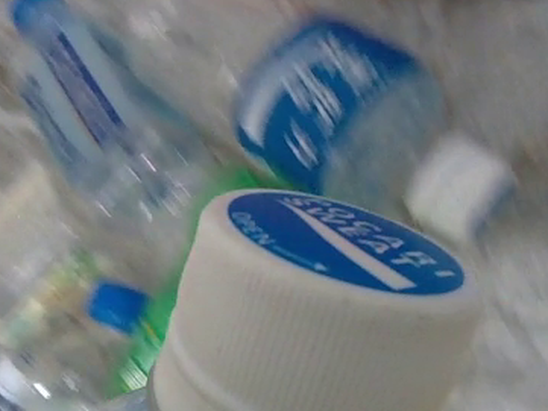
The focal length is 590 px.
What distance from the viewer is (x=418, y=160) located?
0.672ft

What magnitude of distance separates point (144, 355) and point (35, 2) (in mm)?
215

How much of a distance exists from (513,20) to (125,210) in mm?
175

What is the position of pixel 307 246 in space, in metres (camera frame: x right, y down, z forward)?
(0.004, 0.005, 0.072)

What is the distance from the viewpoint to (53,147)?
10.76 inches

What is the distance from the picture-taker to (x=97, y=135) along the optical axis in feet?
0.847

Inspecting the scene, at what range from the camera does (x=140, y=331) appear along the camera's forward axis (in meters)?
0.229

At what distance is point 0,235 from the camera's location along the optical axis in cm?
28.4

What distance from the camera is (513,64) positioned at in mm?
237

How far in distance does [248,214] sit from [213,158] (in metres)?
0.212

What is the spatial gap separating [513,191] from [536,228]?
16 millimetres

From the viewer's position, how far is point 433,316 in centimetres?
6.4

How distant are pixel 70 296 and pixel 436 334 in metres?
0.263

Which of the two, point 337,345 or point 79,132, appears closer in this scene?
point 337,345

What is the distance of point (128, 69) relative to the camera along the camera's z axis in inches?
11.06

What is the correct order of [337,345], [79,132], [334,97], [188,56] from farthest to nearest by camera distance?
[79,132] → [188,56] → [334,97] → [337,345]

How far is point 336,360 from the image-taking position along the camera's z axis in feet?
0.204

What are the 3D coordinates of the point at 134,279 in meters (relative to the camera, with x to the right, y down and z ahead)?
(-0.074, 0.039, 0.308)

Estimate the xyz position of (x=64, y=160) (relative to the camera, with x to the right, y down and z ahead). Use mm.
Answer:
(-97, -21, 268)

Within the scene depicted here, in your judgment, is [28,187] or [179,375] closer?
[179,375]

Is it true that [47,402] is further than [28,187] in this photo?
No

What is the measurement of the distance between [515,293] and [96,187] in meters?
0.174

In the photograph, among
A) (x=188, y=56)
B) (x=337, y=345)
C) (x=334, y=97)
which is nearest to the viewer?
(x=337, y=345)
